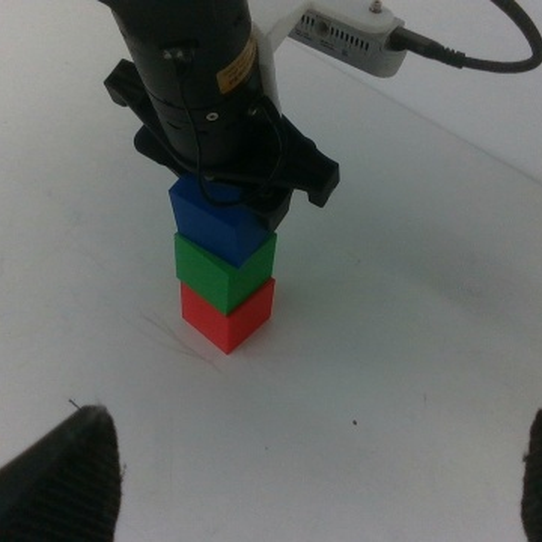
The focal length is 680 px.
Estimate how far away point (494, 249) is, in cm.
62.4
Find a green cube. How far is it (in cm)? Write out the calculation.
Position in the image: (225, 283)
Edge pixels: (176, 274), (271, 274)
Span in pixels = 271 - 176 = 95 px
True span ≈ 6.7 cm
Distance from the camera = focal length * true span / span in pixels = 680 * 6.7 / 95 = 48.0 cm
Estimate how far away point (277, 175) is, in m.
0.353
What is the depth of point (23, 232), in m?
0.563
